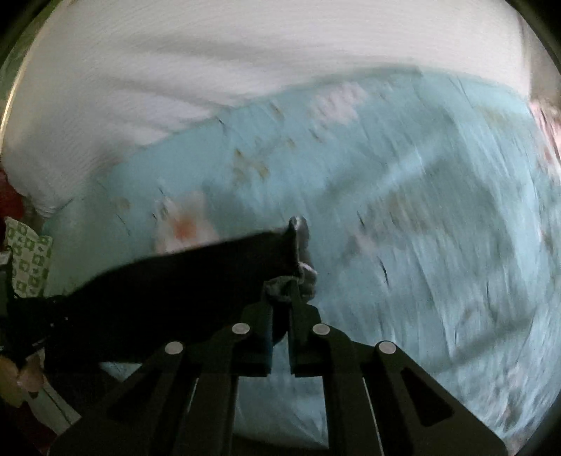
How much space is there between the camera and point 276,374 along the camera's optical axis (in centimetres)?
17.7

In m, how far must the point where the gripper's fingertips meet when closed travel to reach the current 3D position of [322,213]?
0.114

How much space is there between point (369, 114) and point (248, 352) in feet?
0.881

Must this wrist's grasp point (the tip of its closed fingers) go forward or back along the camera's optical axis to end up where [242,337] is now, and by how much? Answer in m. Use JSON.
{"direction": "back", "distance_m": 0.054}

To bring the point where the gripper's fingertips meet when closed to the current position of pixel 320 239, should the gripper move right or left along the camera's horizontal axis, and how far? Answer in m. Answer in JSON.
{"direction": "right", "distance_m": 0.039}

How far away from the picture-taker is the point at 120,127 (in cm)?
24.6

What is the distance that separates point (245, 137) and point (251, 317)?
0.817 feet

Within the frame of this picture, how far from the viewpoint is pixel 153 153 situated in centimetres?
30.7

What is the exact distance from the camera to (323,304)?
0.616 ft

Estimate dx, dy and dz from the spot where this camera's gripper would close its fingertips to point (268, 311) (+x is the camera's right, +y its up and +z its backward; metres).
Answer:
(-0.006, 0.000, 0.034)

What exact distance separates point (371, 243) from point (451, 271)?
0.084 meters

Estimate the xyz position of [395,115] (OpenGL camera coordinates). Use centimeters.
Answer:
(14.1, 14.1, -20.6)

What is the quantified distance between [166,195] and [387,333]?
0.327 metres

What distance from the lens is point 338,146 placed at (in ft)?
0.742

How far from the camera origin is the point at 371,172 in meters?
0.205

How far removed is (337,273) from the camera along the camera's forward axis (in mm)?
192

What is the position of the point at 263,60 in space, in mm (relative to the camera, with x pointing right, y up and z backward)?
(-20, 214, -204)

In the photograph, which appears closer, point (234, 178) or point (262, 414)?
point (262, 414)

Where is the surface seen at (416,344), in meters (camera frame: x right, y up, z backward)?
(0.117, -0.096, -0.139)

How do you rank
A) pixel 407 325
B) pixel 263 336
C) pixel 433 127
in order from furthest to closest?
pixel 433 127, pixel 407 325, pixel 263 336

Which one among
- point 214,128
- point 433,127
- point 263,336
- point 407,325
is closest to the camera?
point 263,336

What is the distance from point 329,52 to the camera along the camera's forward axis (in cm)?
19.6

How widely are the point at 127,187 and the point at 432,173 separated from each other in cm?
44.9

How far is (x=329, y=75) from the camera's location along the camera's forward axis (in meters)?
0.228

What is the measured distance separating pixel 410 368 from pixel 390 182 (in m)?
0.182

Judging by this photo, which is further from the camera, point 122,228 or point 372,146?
point 122,228
